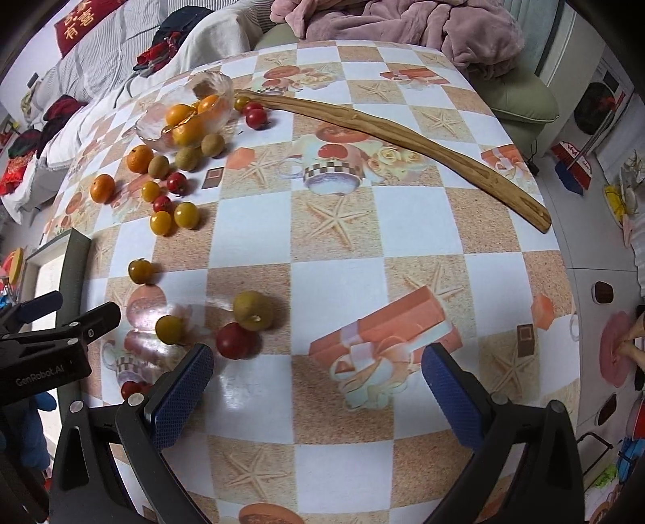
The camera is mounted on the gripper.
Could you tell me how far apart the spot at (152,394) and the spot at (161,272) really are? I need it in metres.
about 0.146 m

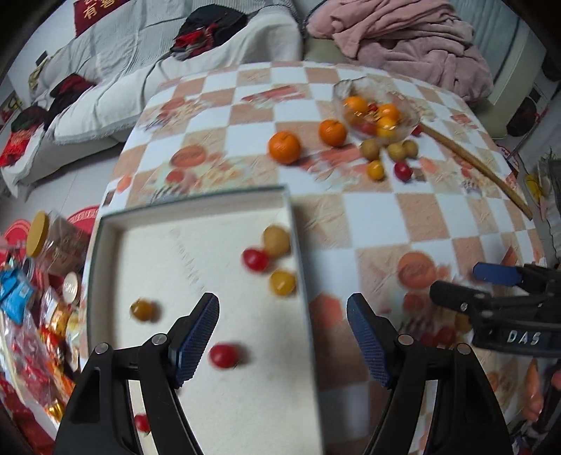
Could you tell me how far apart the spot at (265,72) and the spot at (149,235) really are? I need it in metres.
about 0.358 m

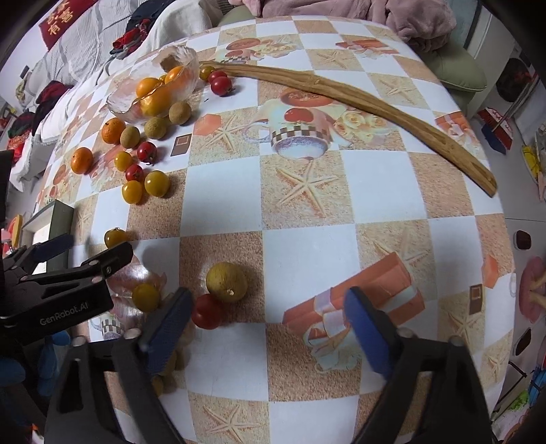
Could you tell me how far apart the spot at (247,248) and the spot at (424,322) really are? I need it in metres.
about 0.145 m

